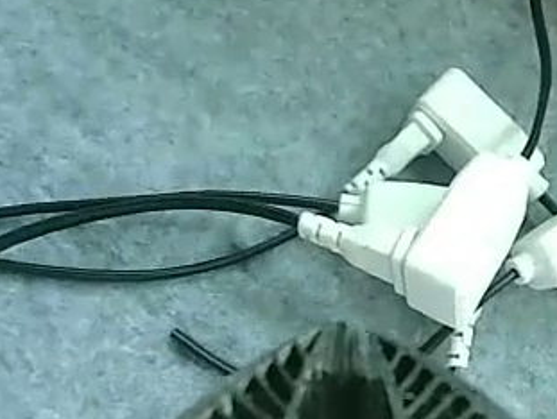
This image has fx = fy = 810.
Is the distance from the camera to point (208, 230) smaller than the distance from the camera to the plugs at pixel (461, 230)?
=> No.
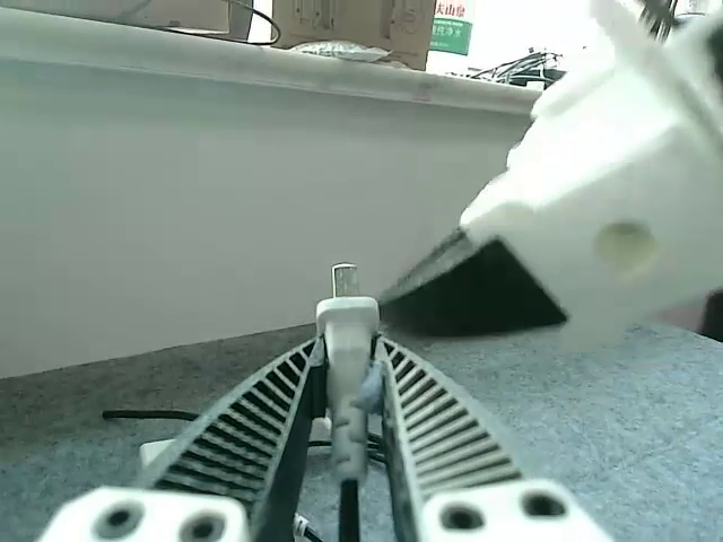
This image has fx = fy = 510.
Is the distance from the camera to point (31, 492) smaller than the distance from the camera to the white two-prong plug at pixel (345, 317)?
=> No.
